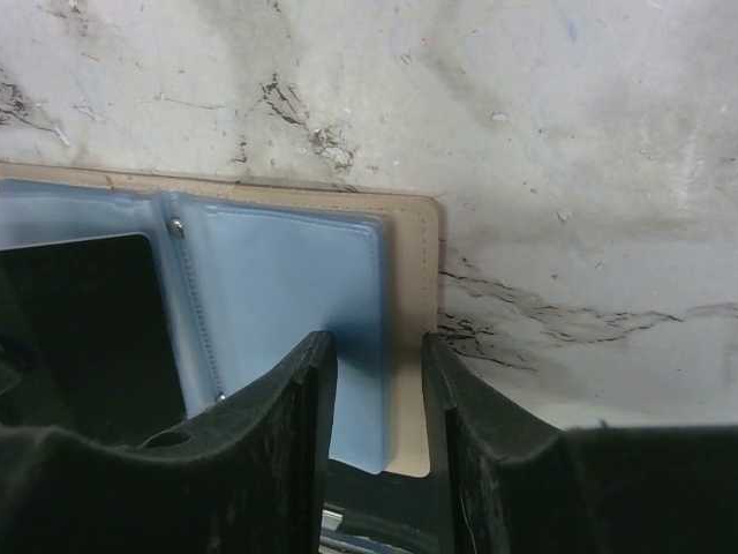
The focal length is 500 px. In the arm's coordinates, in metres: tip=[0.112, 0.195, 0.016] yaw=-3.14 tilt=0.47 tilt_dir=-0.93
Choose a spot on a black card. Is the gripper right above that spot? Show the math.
Black card: pixel (60, 299)
Going straight down, the gripper lands at: (377, 343)
Offset right in the picture ≈ -0.086 m
Offset up in the picture ≈ 0.017 m
Picture right, in the arm's axes = (cos(yaw), sin(yaw)) = (cos(-3.14), sin(-3.14)) = (-1.000, -0.002)
Picture up, in the arm's axes = (-sin(yaw), cos(yaw)) = (0.002, -1.000)
Move = offset right × picture right + offset up × picture up = -0.086 × (-1.000, -0.002) + 0.017 × (0.002, -1.000) = (0.086, -0.017) m
New position = tip + move = (0.112, 0.195) + (0.086, -0.017) = (0.198, 0.178) m
Length of the move = √(0.086² + (-0.017)²) = 0.088 m
Lined up (within 0.02 m)? 0.088 ≥ 0.02, so no
